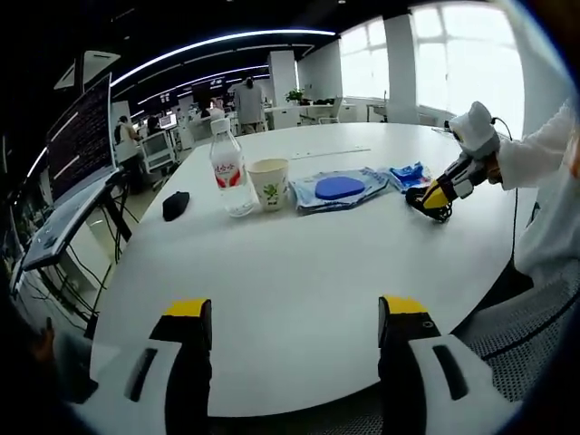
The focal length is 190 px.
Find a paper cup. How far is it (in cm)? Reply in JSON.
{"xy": [268, 174], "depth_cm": 30.2}
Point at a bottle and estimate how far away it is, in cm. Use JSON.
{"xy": [227, 156], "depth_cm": 27.9}
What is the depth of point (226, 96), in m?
2.700
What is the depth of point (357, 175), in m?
0.424
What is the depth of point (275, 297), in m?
0.206
